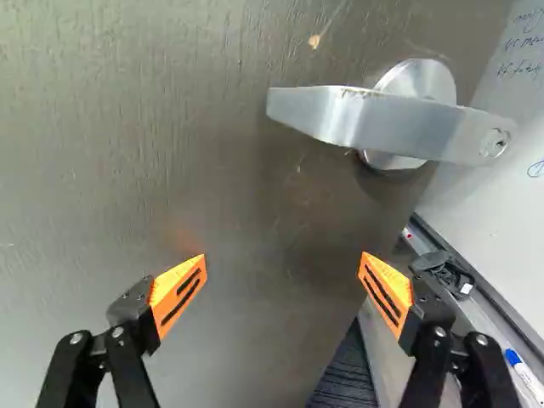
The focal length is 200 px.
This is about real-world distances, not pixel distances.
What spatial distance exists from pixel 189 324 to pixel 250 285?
105 mm

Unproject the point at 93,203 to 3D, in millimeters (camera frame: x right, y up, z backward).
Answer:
(-182, 9, -197)

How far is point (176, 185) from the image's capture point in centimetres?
19.8

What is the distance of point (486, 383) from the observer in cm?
8.1

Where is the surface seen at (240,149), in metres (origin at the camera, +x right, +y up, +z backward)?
(-0.037, 0.060, -0.194)

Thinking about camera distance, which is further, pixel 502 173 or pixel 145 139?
pixel 502 173

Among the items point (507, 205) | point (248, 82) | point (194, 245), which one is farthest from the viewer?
point (507, 205)

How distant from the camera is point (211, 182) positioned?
203mm

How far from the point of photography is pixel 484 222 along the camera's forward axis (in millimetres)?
523

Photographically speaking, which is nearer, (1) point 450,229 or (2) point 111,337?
(2) point 111,337

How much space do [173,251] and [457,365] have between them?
0.810 ft

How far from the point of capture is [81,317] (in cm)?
24.3

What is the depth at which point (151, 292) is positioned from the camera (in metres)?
0.126

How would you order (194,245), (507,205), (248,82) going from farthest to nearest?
(507,205) > (194,245) > (248,82)

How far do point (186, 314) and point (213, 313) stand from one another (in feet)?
0.120

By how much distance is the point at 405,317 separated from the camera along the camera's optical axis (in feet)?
0.387

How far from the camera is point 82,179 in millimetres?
186

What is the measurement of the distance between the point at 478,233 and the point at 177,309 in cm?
72.4

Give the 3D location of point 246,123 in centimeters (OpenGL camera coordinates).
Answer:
(-2.9, 8.0, -18.3)

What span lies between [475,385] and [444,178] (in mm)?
778

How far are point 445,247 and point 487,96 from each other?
452mm

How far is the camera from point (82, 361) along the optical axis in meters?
0.089

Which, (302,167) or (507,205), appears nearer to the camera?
(302,167)
